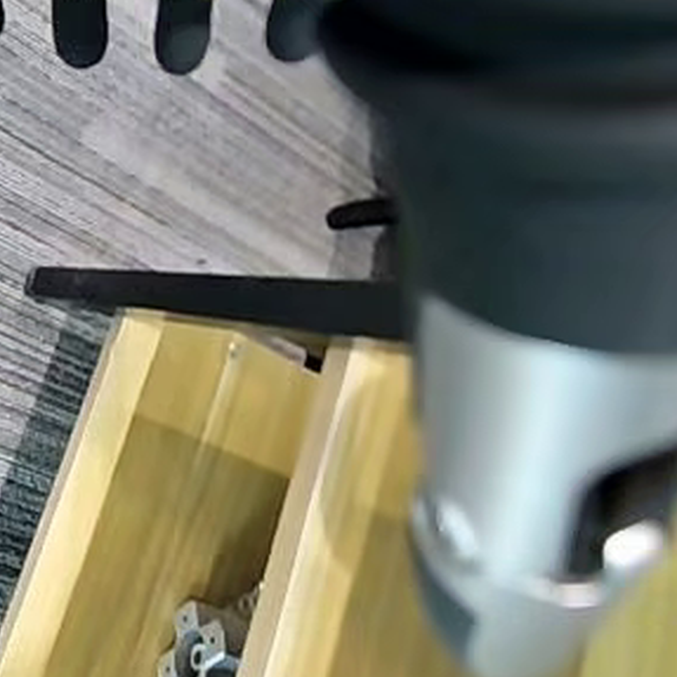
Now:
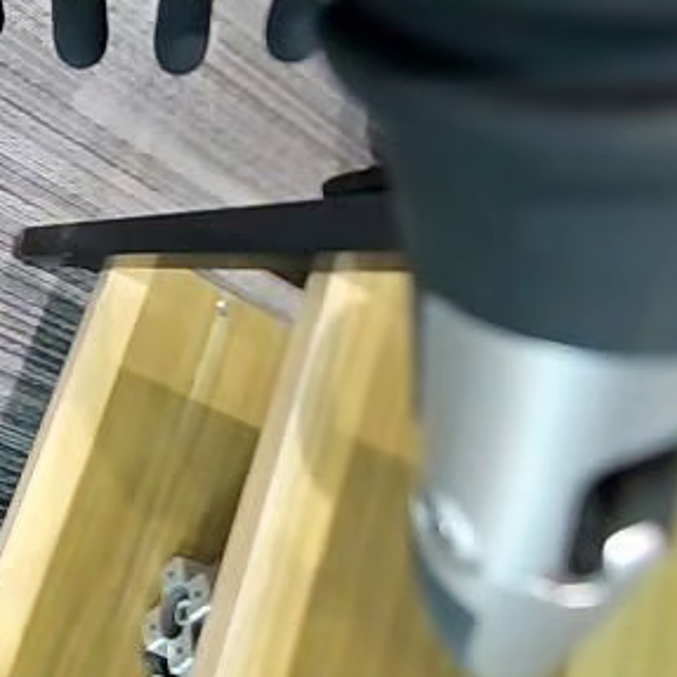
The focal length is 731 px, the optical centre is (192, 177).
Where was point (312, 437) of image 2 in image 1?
[333, 509]
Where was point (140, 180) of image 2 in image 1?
[148, 214]
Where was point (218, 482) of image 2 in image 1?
[230, 522]
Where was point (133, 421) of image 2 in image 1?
[148, 465]
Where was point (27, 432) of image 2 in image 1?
[40, 470]
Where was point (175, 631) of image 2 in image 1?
[191, 675]
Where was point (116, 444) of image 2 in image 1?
[132, 488]
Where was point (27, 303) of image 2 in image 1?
[39, 340]
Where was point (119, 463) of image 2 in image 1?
[135, 507]
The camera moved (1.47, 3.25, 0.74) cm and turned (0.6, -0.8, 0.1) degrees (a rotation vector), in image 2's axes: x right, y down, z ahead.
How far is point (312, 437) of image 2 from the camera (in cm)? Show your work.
Match in image 1: (333, 509)
Lens distortion: small
Without the rotation = (333, 509) rotated by (-0.6, 0.8, -0.1) degrees = (345, 519)
Shift in y = 519 - 437 = 82 px
Pixels from centre = 519 - 177 = 342 px
Depth = (focal length × move down - pixels from centre × move ahead) / shift = (731 × 3.25 - 342 × 0.74) / 82 = (2375.75 - 253.08) / 82 = 2122.67 / 82 = 25.9 cm
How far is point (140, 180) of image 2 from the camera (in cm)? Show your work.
Match in image 1: (148, 214)
Lens distortion: small
Without the rotation = (148, 214) rotated by (-0.6, 0.8, -0.1) degrees = (158, 222)
Shift in y = 222 - 180 = 42 px
Pixels from centre = 222 - 177 = 45 px
Depth = (focal length × move down - pixels from centre × move ahead) / shift = (731 × 3.25 - 45 × 0.74) / 42 = (2375.75 - 33.3) / 42 = 2342.45 / 42 = 55.8 cm
